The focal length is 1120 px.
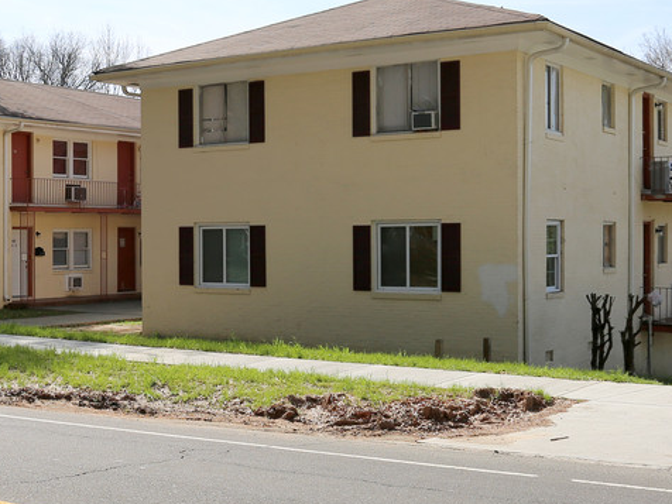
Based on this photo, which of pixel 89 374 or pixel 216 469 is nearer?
pixel 216 469

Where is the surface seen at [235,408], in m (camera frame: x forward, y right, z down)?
(12.55, -1.13, 1.74)

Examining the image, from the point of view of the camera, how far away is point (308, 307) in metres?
22.1

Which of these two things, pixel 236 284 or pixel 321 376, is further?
pixel 236 284

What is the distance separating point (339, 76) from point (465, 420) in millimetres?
11130

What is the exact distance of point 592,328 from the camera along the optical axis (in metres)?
23.8

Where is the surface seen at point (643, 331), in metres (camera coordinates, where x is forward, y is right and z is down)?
(26.44, 6.80, 1.74)

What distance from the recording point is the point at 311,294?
22.1m

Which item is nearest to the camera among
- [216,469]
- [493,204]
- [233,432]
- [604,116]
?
[216,469]

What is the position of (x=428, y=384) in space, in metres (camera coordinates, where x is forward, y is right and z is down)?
(14.04, 1.10, 1.61)

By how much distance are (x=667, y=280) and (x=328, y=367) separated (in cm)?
1628

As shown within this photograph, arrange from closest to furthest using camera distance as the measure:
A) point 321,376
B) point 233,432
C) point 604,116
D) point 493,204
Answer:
point 233,432, point 321,376, point 493,204, point 604,116

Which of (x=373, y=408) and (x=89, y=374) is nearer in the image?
(x=373, y=408)

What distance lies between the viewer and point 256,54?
22.0 metres

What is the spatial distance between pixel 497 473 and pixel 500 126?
1182 cm

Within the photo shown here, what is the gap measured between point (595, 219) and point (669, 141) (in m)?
7.09

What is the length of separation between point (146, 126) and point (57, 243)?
1230 cm

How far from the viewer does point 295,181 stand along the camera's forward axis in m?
22.3

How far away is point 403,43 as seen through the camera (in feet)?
67.9

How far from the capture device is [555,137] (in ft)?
71.0

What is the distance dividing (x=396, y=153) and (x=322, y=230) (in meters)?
2.13

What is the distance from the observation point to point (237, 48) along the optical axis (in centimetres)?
2292

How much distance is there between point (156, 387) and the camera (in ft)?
44.8
